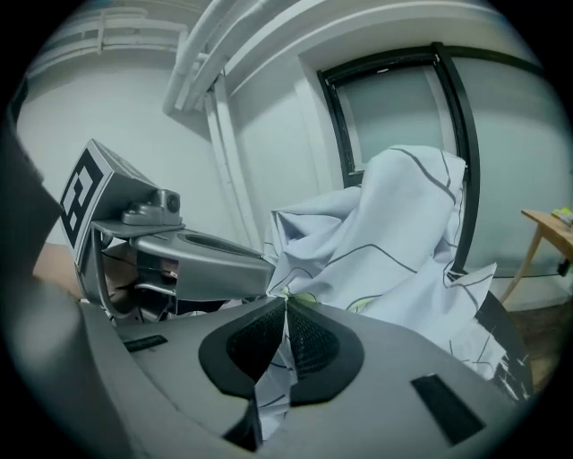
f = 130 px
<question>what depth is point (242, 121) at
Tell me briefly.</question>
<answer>It's 94.5 centimeters away.</answer>
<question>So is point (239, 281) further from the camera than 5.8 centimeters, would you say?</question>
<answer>yes</answer>
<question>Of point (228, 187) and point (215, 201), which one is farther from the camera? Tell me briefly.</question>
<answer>Probably point (215, 201).</answer>
